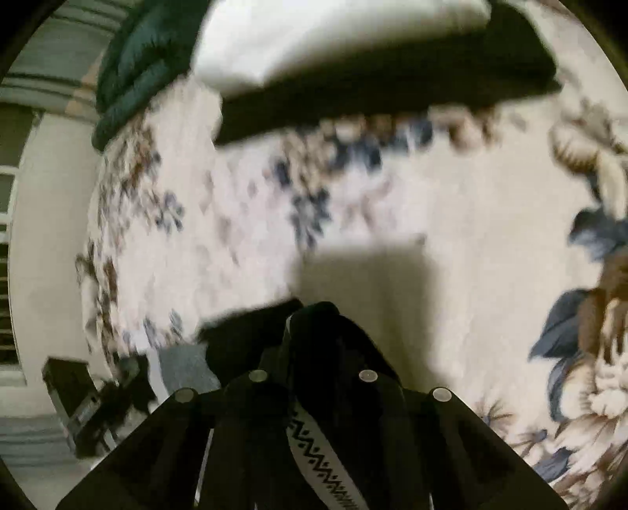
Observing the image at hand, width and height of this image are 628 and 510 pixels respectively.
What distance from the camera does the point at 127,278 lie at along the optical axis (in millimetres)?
330

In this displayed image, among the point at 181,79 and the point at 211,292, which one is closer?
the point at 211,292

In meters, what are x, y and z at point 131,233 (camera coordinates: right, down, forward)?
(-0.302, -0.056, 0.326)

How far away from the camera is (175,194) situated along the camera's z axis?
23.3 cm

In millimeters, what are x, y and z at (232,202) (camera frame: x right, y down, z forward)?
(-59, -49, 173)

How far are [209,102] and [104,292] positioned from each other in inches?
20.78

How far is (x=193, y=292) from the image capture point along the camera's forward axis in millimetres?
197

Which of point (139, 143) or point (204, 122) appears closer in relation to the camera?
point (204, 122)

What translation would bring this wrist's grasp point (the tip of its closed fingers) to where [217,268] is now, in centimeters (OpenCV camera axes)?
(-7.3, -3.5, 4.8)

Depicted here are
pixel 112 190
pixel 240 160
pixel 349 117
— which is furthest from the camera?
pixel 112 190

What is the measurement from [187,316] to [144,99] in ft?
1.856

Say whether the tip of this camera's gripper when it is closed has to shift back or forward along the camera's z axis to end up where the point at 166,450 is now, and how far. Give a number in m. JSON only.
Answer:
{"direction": "back", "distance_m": 0.087}

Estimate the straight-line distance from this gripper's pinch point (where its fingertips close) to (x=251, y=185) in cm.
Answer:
10.8

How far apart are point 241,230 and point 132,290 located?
0.291 m

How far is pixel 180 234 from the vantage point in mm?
219

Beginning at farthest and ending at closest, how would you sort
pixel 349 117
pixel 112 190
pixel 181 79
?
1. pixel 112 190
2. pixel 181 79
3. pixel 349 117

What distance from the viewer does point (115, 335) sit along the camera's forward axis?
1.261 feet

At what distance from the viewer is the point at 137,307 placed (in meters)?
0.295

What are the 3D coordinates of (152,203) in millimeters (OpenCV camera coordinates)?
(-220, -87, 276)

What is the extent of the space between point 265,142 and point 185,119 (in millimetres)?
191

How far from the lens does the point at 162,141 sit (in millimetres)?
286

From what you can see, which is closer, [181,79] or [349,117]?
[349,117]

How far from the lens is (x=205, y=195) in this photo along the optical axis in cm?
19.6

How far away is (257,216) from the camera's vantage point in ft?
0.513

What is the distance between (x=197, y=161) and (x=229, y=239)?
4.29 inches

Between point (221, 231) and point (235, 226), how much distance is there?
0.017m
